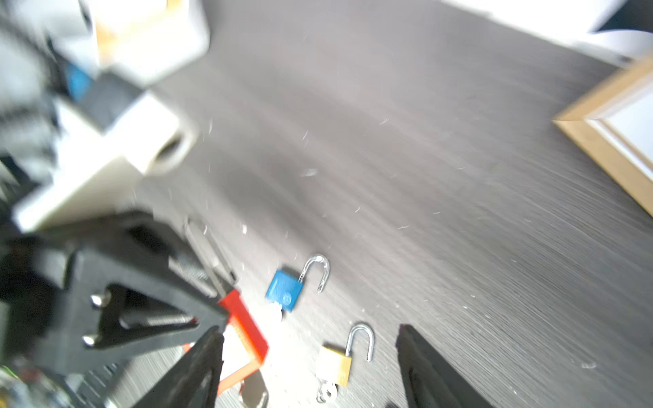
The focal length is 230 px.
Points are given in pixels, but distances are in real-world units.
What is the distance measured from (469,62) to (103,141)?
1.363 feet

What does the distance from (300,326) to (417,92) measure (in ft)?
1.086

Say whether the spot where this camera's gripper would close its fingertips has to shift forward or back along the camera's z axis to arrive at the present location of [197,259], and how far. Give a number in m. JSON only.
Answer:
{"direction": "forward", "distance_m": 0.068}

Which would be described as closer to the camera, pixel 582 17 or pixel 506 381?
pixel 506 381

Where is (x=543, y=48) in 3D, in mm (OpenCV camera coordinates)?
(308, -197, 304)

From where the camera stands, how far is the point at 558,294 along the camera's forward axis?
9.28 inches

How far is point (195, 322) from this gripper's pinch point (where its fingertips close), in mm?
82

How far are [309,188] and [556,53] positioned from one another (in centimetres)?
36.2

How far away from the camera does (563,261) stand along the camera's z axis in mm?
242

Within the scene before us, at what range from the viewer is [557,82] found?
0.289 metres

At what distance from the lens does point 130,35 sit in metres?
0.381

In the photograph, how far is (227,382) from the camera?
14.0cm

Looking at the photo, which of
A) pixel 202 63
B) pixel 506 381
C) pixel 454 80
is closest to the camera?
pixel 506 381

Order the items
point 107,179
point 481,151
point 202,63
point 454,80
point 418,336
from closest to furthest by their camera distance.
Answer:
1. point 418,336
2. point 107,179
3. point 481,151
4. point 454,80
5. point 202,63

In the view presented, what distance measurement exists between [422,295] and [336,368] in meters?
0.121

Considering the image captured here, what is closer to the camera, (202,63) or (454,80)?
(454,80)

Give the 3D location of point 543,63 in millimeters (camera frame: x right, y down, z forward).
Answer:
(303, -175, 299)

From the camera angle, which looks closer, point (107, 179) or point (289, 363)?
point (107, 179)

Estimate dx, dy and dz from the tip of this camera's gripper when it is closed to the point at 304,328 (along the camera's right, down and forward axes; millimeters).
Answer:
(-8, 86, 179)

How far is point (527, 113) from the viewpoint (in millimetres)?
287

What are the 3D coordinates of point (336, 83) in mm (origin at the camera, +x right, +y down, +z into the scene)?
(38, -178, 352)

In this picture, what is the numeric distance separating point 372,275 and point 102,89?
273 mm

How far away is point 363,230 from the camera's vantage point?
28.9cm

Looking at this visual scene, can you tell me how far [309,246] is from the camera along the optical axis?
297 mm

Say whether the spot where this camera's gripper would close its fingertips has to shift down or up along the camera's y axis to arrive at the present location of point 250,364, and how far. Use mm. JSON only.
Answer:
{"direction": "down", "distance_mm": 39}

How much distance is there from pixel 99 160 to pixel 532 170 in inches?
15.72

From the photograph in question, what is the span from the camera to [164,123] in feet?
0.401
